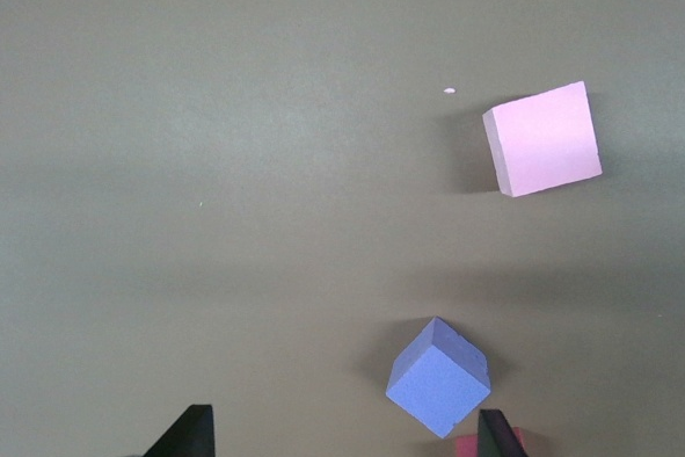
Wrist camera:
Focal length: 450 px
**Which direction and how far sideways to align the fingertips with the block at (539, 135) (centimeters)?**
11.9 cm right to line up with the block at (539, 135).

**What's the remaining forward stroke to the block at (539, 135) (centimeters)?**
Looks like 14.4 cm.

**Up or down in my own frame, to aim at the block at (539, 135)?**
Direction: up.

